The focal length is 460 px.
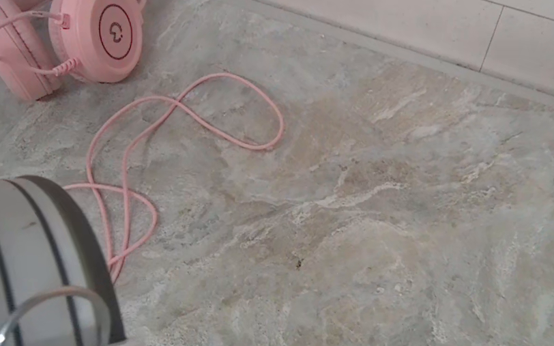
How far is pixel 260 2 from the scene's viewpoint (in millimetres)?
650

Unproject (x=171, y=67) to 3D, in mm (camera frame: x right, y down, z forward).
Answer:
(-119, -114, 571)

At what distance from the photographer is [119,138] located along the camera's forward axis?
20.65 inches

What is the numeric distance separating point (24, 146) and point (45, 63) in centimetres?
8.6

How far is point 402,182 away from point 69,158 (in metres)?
0.346

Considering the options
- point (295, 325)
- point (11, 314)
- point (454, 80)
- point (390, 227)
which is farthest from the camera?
point (454, 80)

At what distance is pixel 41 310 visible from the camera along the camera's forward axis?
0.384 ft

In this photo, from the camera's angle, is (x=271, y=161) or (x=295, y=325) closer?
(x=295, y=325)

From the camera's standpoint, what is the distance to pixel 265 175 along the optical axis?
0.482 metres

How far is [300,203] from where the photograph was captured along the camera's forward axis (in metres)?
0.461

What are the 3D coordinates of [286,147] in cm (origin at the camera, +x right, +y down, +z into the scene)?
(1.3, -2.4, 49.6)

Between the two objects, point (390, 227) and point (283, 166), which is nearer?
point (390, 227)

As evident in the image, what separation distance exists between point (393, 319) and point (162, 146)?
292 mm

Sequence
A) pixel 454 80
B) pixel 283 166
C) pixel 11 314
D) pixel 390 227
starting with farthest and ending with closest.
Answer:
1. pixel 454 80
2. pixel 283 166
3. pixel 390 227
4. pixel 11 314

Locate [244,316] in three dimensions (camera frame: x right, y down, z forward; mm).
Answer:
(-26, 119, 410)

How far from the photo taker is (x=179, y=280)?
1.429 feet

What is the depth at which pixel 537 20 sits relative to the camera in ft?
1.543

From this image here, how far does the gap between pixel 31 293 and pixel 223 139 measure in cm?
39.6

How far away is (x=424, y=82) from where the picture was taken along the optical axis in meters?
0.523

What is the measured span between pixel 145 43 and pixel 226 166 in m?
0.203

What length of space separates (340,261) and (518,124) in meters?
0.251

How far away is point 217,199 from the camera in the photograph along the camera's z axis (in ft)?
1.555

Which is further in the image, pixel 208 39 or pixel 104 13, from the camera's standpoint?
pixel 208 39
